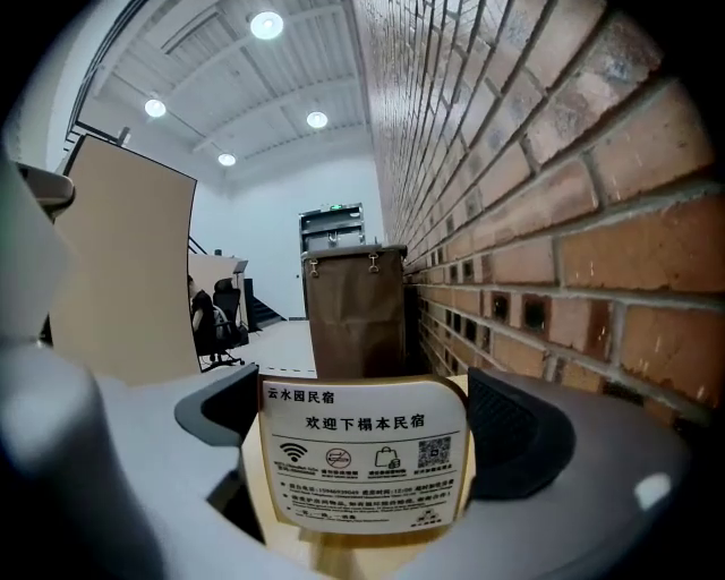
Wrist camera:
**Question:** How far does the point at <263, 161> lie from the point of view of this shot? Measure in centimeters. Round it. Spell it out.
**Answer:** Four hundred forty-seven centimetres

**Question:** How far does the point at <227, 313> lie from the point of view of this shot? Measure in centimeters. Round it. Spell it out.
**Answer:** One hundred sixty-two centimetres

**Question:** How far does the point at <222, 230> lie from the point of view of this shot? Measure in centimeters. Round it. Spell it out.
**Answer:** Four hundred thirty centimetres

